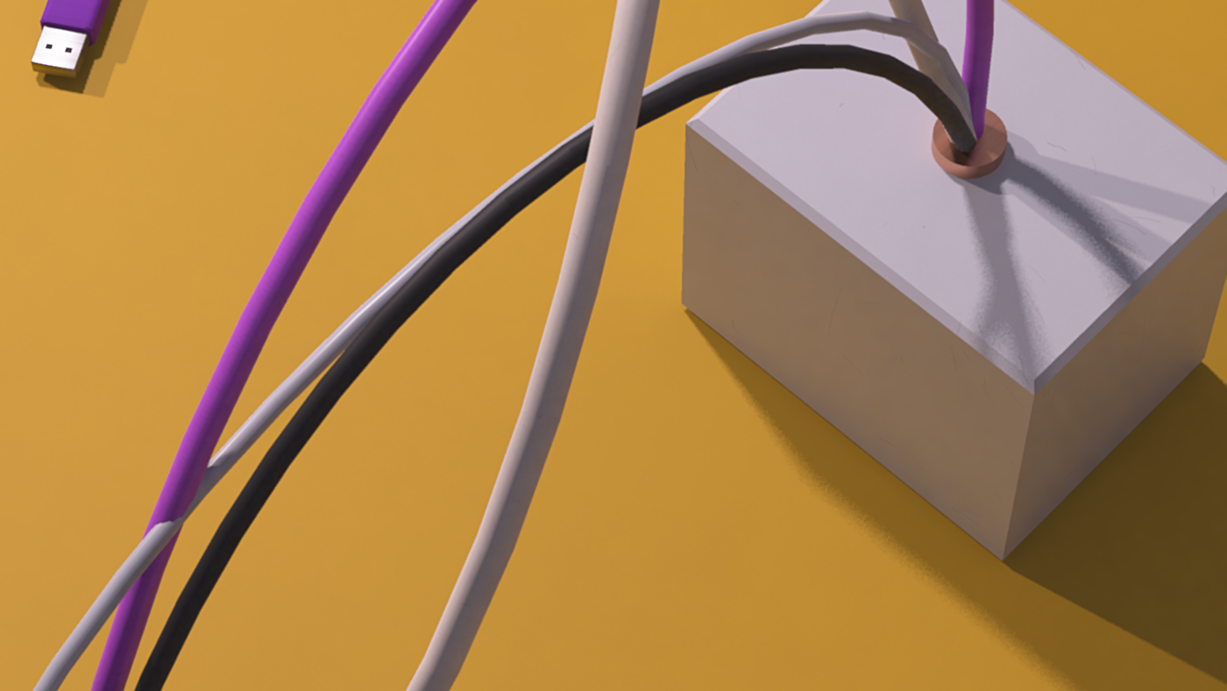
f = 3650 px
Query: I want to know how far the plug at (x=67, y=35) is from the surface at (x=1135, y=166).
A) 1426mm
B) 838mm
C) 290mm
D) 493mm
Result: C
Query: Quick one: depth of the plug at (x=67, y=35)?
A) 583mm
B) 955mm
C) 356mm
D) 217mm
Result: B
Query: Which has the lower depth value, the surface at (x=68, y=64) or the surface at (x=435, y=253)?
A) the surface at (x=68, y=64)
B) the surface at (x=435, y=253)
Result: B
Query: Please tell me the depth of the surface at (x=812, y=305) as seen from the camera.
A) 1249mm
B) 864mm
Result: B
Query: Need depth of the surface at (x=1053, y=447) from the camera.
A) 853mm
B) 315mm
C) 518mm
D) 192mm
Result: A
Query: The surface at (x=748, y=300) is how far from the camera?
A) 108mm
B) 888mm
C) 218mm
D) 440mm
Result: B
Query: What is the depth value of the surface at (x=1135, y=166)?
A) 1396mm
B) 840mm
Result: B
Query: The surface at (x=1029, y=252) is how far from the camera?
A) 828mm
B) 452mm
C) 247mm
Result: A
